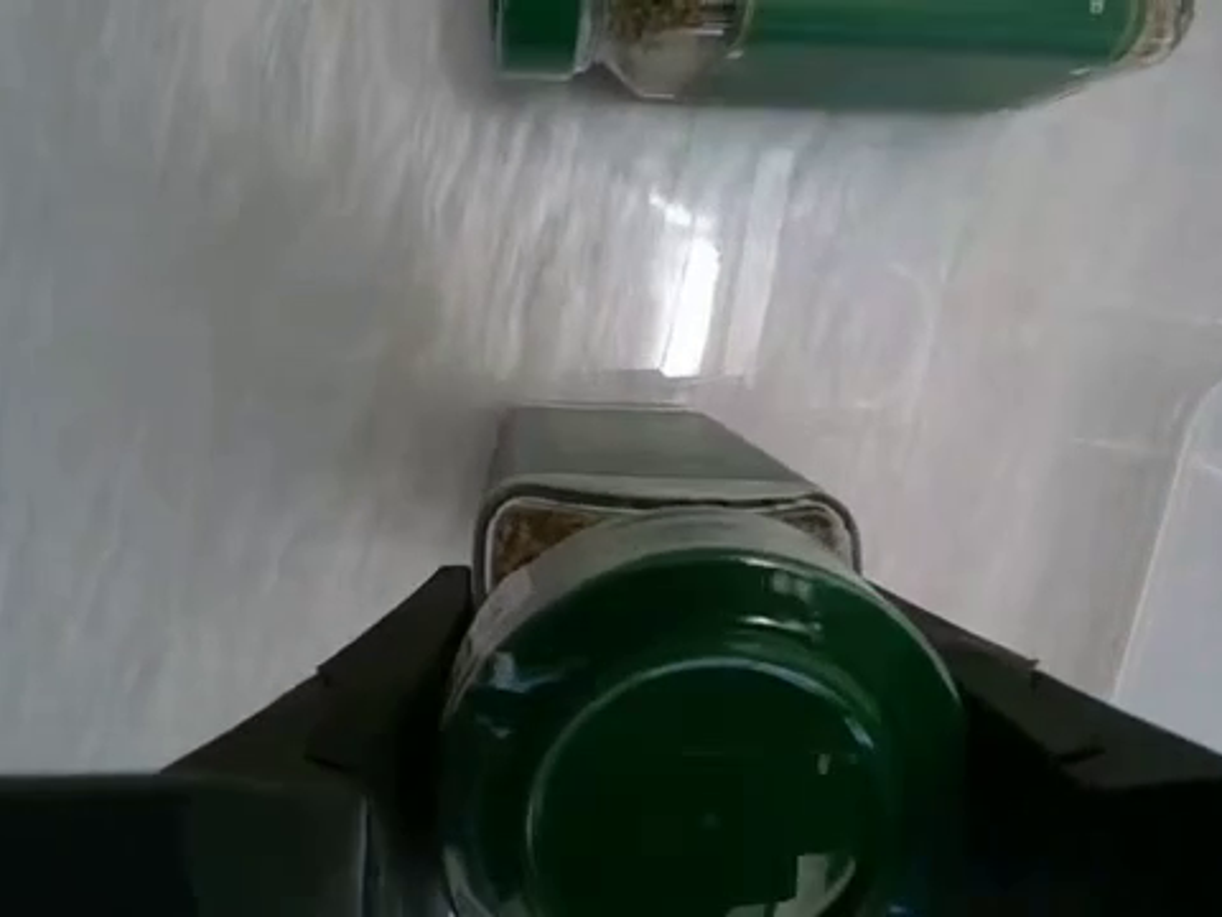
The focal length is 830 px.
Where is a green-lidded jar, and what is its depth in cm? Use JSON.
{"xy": [703, 711], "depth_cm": 6.5}
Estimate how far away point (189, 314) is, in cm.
16.3
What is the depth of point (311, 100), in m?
0.161
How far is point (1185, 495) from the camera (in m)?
0.188
